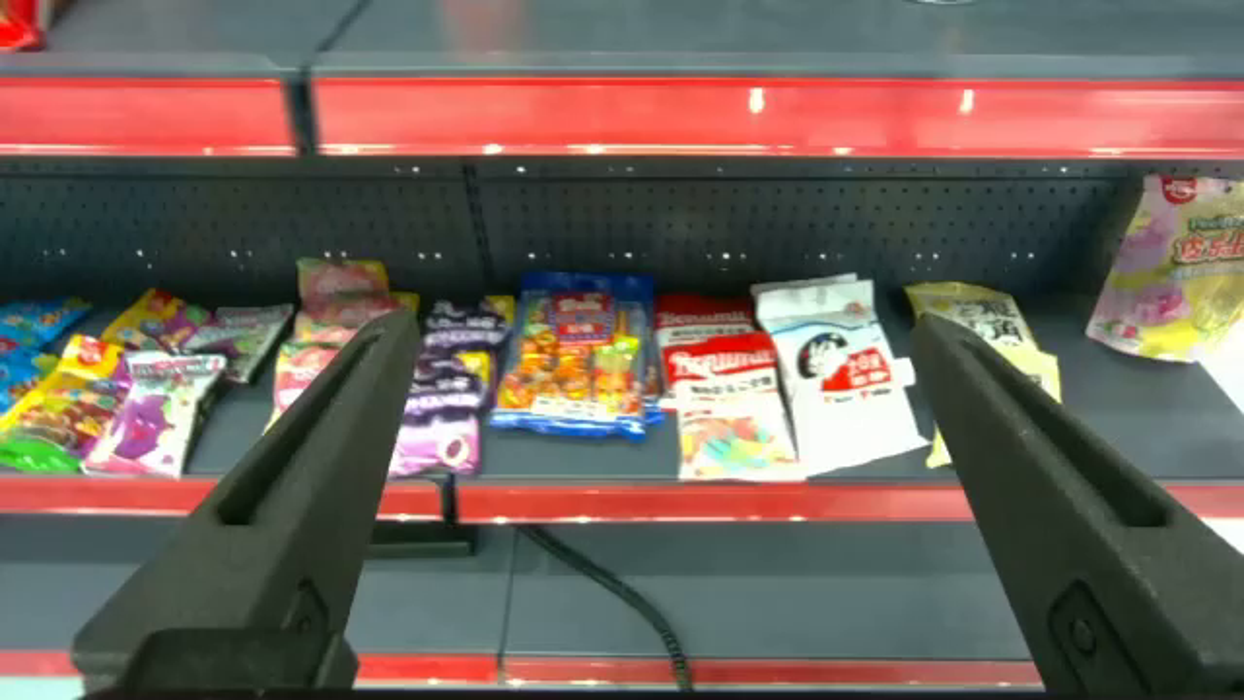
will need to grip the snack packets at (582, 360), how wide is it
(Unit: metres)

0.161

